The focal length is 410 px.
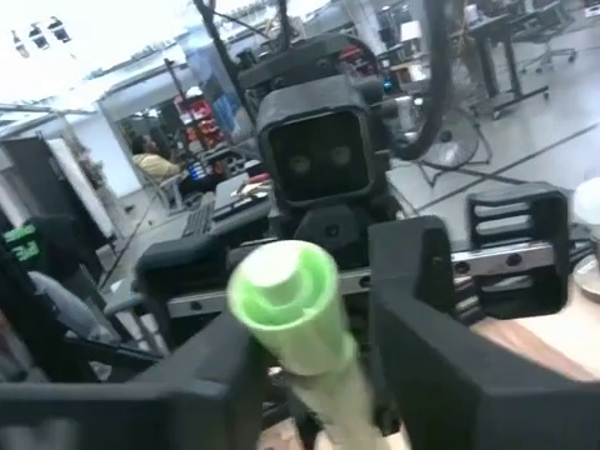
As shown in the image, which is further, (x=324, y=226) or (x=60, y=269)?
(x=60, y=269)

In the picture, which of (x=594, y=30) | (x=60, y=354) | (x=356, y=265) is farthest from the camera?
(x=594, y=30)

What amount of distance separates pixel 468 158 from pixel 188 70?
9.256 ft

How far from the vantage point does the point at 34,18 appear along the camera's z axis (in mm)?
3684

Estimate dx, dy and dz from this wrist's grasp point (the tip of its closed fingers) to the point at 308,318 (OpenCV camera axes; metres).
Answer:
(-0.005, -0.002, -0.035)

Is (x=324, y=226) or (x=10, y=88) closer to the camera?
(x=324, y=226)

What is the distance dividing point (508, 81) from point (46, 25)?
465.4 centimetres

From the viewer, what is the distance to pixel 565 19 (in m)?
4.437

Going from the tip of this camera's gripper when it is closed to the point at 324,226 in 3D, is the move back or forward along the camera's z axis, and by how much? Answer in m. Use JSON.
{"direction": "forward", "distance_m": 0.077}

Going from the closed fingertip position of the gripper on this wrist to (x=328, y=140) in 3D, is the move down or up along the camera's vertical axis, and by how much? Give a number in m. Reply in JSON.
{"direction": "up", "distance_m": 0.055}

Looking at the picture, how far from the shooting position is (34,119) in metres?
3.979

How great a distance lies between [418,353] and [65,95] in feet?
15.694

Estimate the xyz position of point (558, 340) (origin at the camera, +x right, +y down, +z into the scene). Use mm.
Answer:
(310, 139, 496)

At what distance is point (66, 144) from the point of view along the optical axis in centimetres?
407.9

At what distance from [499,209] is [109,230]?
4211mm

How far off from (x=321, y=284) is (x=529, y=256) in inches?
4.94

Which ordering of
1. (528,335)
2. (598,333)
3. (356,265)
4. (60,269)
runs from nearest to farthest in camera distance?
(356,265) → (598,333) → (528,335) → (60,269)

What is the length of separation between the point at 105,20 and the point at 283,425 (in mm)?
4416

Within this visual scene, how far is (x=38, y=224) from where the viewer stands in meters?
1.452

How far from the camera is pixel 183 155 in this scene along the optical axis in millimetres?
4302

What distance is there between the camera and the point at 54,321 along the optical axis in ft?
1.404

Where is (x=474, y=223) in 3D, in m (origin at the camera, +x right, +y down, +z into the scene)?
(0.073, -0.001, 0.174)

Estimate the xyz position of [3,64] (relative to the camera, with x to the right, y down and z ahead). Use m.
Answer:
(-2.769, -1.497, 3.637)

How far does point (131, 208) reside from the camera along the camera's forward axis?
424.9cm

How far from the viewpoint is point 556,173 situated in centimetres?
272.1

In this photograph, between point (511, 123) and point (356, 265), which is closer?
point (356, 265)

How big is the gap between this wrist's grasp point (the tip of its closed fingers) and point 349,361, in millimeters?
19
